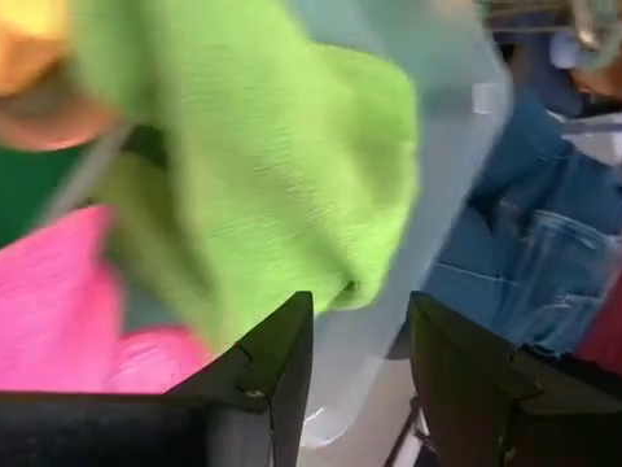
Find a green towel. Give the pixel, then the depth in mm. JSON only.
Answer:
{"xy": [267, 155], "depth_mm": 146}

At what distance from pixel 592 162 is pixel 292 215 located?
616 mm

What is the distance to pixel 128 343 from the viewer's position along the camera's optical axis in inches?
6.01

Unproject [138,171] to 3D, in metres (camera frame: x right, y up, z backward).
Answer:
(-0.066, 0.023, -0.160)

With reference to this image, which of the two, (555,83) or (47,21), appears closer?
(47,21)

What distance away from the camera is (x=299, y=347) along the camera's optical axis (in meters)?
0.078

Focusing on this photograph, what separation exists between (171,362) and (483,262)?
50.0 centimetres

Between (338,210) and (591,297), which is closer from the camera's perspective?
(338,210)

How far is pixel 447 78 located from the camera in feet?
0.943

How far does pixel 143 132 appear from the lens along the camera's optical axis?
0.517 feet

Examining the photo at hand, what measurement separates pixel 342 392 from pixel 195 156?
0.652 feet

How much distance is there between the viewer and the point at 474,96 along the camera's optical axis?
0.936 ft

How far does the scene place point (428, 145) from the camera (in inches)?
11.92

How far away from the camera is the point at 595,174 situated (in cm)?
58.7

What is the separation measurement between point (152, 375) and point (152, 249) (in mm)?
47

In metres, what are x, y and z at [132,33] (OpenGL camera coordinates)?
(-0.056, 0.063, -0.131)

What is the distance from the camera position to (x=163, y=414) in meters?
0.035

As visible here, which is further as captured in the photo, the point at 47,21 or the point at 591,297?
the point at 591,297
